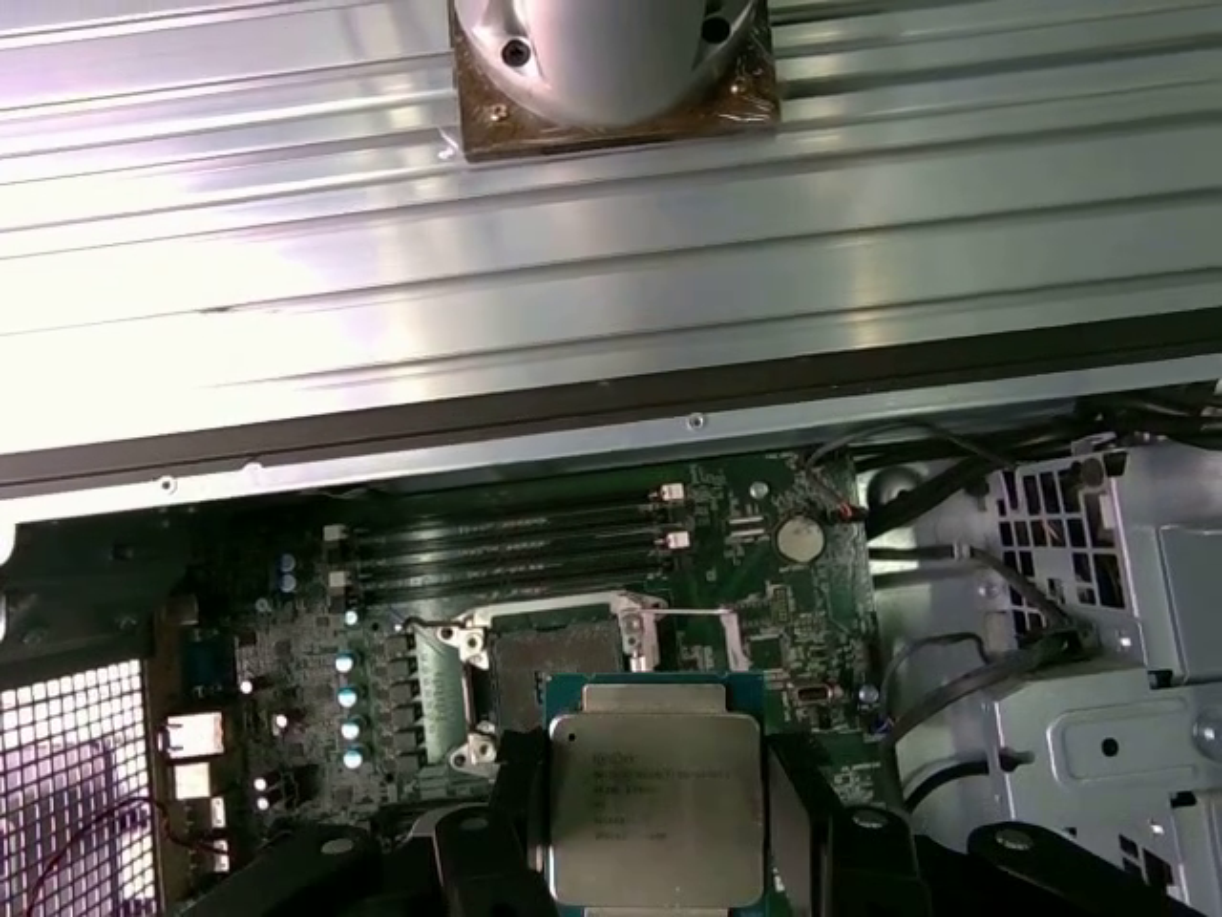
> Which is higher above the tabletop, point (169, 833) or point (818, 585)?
point (169, 833)
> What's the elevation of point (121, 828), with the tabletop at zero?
73 millimeters
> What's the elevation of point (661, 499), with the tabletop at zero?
34 millimeters
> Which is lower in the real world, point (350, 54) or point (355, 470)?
point (350, 54)
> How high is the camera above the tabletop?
364 millimeters
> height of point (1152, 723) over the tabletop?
105 millimeters
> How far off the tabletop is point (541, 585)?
25 millimeters
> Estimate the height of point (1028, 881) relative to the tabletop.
266 millimeters
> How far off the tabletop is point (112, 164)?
0 millimeters
